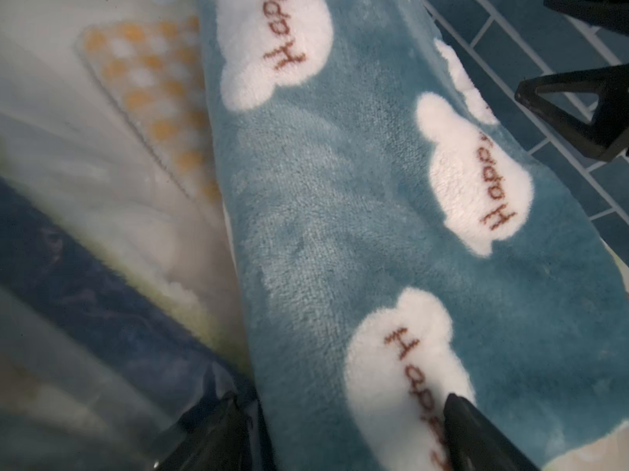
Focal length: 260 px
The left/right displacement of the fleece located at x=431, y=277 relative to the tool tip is 3.7 cm right.
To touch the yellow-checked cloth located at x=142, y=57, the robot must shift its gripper 12.7 cm left, 11.4 cm up and 13.7 cm forward.
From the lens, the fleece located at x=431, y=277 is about 11.2 cm away.
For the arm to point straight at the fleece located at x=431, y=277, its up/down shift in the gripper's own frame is 2.7 cm up.
